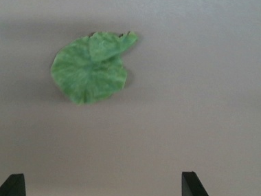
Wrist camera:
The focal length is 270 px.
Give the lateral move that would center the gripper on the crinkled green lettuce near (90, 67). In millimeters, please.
left by 36 millimeters
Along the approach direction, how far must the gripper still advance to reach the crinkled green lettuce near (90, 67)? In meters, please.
about 0.257 meters
